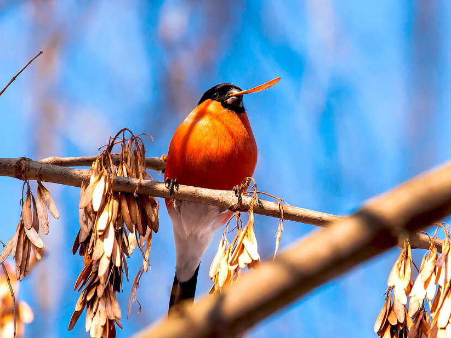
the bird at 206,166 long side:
15.0 cm
